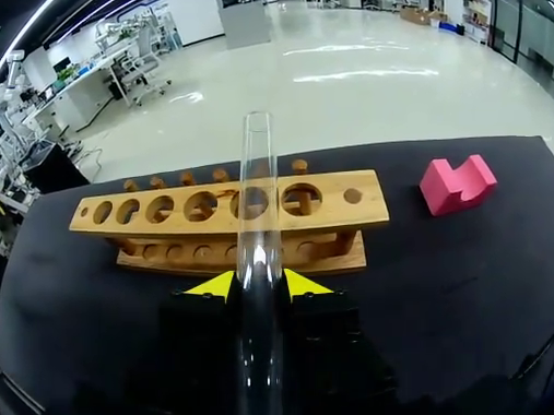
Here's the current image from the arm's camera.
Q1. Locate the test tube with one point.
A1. (255, 197)

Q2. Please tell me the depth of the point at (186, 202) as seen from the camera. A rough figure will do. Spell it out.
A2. Thirteen centimetres

